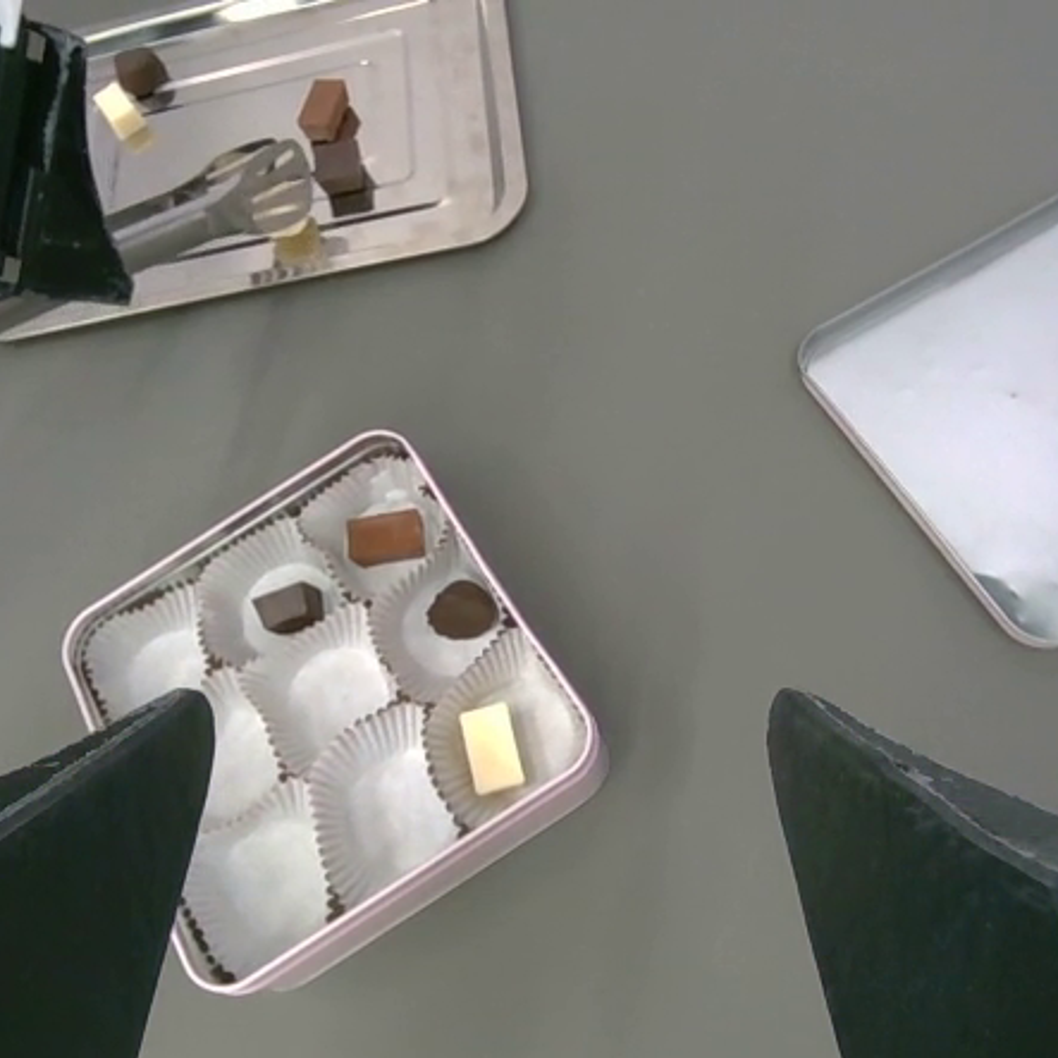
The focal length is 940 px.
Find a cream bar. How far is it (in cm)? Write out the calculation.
Location: (493, 748)
Edge pixels: (482, 708), (501, 792)
Apparent span = √((501 - 482)² + (792 - 708)²) = 86 px
True span ≈ 3.6 cm
Depth = focal length × true span / apparent span = 940 × 3.6 / 86 = 39.3 cm
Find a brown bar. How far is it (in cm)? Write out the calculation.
Location: (385, 538)
Edge pixels: (350, 544), (422, 532)
Apparent span = √((422 - 350)² + (544 - 532)²) = 73 px
True span ≈ 3.5 cm
Depth = focal length × true span / apparent span = 940 × 3.5 / 73 = 45.1 cm
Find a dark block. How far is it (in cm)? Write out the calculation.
Location: (290, 610)
Edge pixels: (262, 620), (320, 598)
Apparent span = √((320 - 262)² + (620 - 598)²) = 62 px
True span ≈ 2.8 cm
Depth = focal length × true span / apparent span = 940 × 2.8 / 62 = 42.5 cm
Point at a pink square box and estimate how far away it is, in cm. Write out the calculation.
Location: (223, 533)
Edge pixels: (196, 540), (426, 901)
Apparent span = √((426 - 196)² + (901 - 540)²) = 428 px
True span ≈ 19.0 cm
Depth = focal length × true span / apparent span = 940 × 19.0 / 428 = 41.7 cm
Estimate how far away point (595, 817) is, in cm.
39.7
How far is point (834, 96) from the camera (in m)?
0.516
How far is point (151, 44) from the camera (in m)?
0.640
